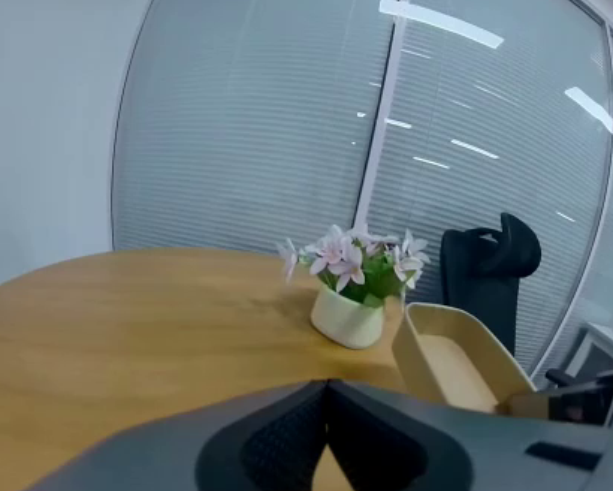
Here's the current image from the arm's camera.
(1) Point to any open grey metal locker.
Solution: open grey metal locker not found
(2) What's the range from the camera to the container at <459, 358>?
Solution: 8.0 in
